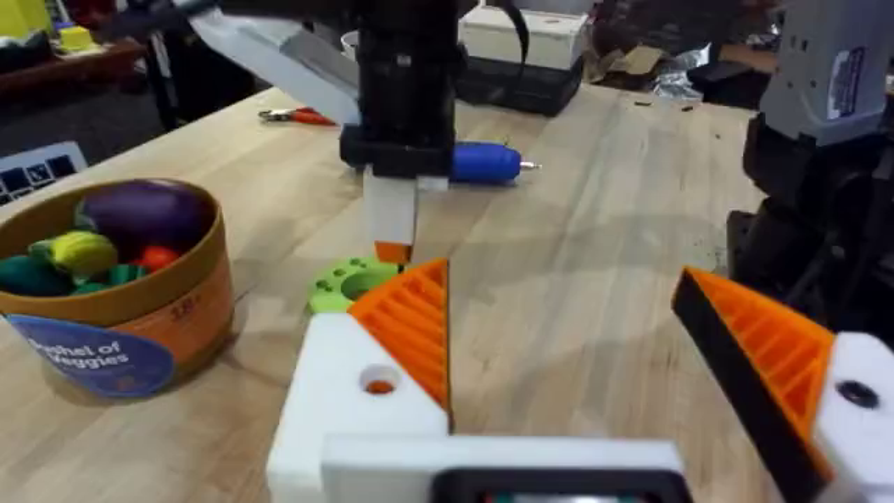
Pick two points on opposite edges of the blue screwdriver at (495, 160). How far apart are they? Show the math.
Real size ≈ 4.4 cm
Edge pixels: (495, 144), (495, 183)
Apparent size = 183 - 144 = 39 px
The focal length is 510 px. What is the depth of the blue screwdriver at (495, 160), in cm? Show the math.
Distance from the camera = focal length * real size / apparent size = 510 * 4.4 / 39 = 57.5 cm
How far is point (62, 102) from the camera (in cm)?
304.2
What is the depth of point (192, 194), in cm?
36.4
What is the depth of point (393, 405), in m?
0.124
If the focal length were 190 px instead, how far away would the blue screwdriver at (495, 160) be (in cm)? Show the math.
Distance from the camera = focal length * real size / apparent size = 190 * 4.4 / 39 = 21.4 cm
